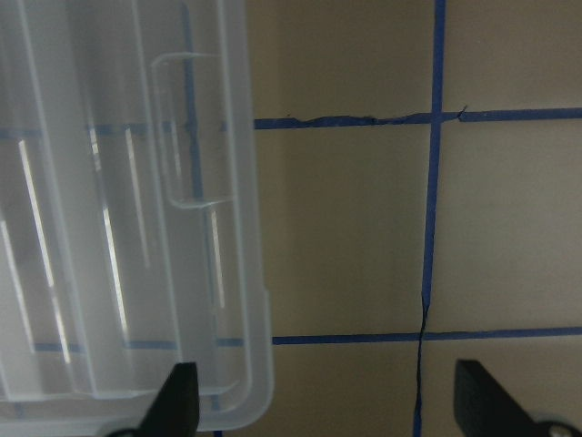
Which has more distance from the camera: the spot at pixel (496,50) or the spot at pixel (391,282)?
=> The spot at pixel (391,282)
What is the depth value of the spot at pixel (459,320)? Say it as you would aloud.
=> Forty-six centimetres
Tell me how far into the scene the spot at pixel (274,15) sits, measured from the camera. Say it as you would aloud.
=> Thirty-nine centimetres
Range to the spot at pixel (346,250)? Say it as you would aloud.
=> Forty-five centimetres
Please tell me the depth of the spot at pixel (400,66) as seen from the camera. Say it as you would aloud.
=> Forty centimetres
How much distance separates the camera from the spot at pixel (529,60)? Say it as you would aloud.
=> Thirty-nine centimetres
